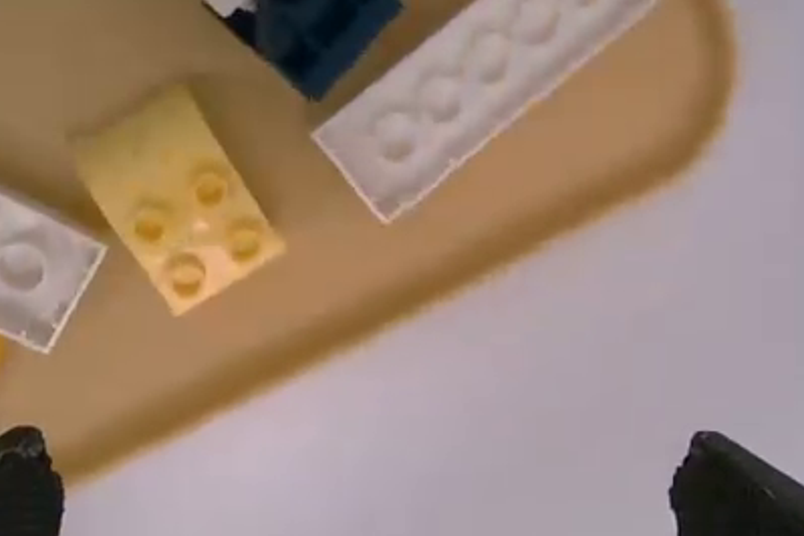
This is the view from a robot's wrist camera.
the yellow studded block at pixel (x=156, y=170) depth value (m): 0.189
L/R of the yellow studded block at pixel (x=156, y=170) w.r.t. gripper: left
